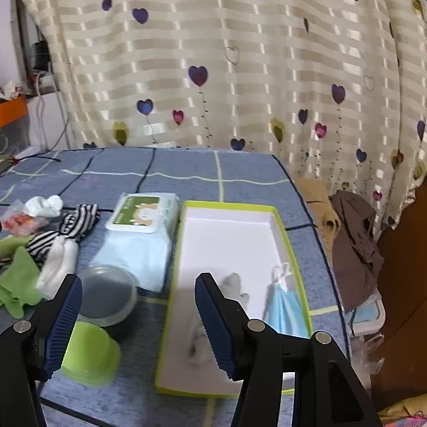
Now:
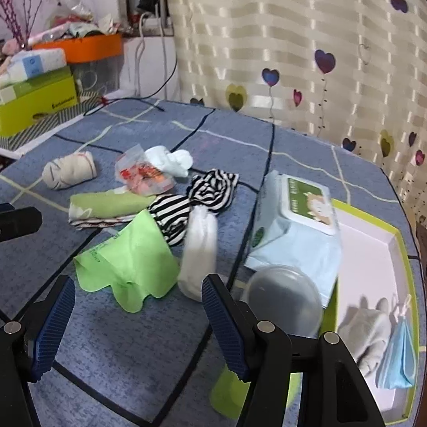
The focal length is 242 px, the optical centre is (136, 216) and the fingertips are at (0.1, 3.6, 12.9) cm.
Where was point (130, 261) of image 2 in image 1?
[16, 284]
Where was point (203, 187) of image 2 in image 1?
[68, 221]
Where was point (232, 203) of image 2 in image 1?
[94, 228]
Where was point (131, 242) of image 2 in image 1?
[15, 271]
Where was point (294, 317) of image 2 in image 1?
[95, 304]
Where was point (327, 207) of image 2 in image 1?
[158, 211]
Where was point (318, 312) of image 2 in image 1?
[128, 296]
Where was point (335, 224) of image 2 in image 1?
[159, 223]
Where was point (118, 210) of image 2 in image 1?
[9, 250]
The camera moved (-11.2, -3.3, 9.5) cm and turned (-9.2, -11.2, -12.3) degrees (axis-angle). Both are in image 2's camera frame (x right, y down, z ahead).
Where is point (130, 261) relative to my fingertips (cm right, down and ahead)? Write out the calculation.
Match in image 1: (16, 284)
Lens distortion: too large to triangulate
Estimated depth ≈ 23.5 cm
Right of the camera = (x - centre x) · depth / focal length = (130 - 136) · 23.5 / 242 = -0.6 cm
Down from the camera = (y - centre y) · depth / focal length = (261 - 216) · 23.5 / 242 = 4.4 cm
From the fingertips = (right, down, depth) - fingertips = (-0.6, 4.4, 23.5) - (0.1, 3.6, 12.9) = (-0.7, 0.8, 10.6) cm
Would the fingertips close on that exact spot? no
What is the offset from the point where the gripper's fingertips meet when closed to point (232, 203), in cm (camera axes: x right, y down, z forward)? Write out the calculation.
Match in image 1: (94, 228)
Lens distortion: too large to triangulate
Estimated depth ≈ 30.5 cm
Right of the camera ≈ 12.9 cm
Down from the camera ≈ -1.7 cm
From the fingertips = (right, down, depth) - fingertips = (12.9, -1.7, 30.5) - (0.1, 3.6, 12.9) = (12.8, -5.3, 17.6) cm
Would the fingertips close on that exact spot? no
